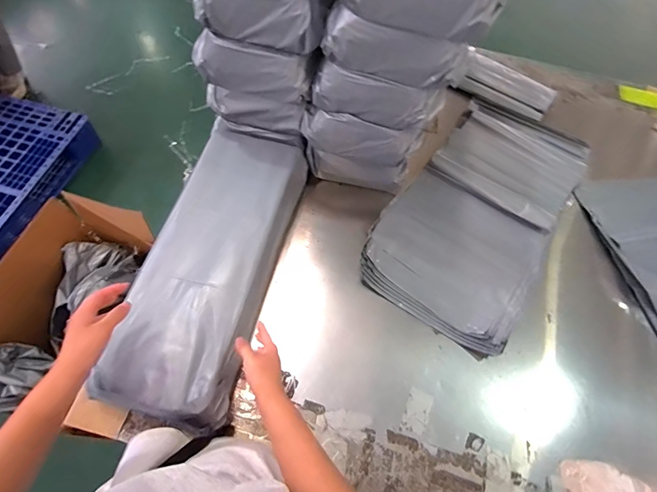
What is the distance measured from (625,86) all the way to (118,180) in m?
2.120

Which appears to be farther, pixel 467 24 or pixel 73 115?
pixel 73 115

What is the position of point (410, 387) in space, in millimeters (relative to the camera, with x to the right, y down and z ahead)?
(159, 279, 754)

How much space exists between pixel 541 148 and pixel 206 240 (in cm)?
88.9

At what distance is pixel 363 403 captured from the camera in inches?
28.89

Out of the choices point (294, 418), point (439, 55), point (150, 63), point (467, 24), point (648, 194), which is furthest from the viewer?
point (150, 63)

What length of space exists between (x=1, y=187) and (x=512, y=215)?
2.004 m

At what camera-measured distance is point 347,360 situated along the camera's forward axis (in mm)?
777

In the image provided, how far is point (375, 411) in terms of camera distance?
72.7cm

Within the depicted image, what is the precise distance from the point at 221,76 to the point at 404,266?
572 millimetres

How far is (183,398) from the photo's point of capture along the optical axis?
1.976 ft

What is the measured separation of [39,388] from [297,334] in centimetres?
45.1

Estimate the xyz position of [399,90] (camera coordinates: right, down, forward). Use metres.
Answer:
(0.132, -0.291, 0.716)

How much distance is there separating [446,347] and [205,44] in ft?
2.588

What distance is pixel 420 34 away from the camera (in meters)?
0.605

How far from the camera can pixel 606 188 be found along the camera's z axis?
106.3 cm

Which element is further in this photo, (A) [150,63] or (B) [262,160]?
(A) [150,63]

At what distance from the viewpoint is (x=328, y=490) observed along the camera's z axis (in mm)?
437

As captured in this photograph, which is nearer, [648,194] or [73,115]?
[648,194]

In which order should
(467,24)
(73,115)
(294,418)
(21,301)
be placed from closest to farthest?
(294,418) → (467,24) → (21,301) → (73,115)

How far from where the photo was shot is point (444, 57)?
648 millimetres

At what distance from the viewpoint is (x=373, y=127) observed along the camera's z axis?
2.632 ft

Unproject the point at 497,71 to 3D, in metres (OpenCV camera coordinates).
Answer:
(0.513, -0.534, 1.183)
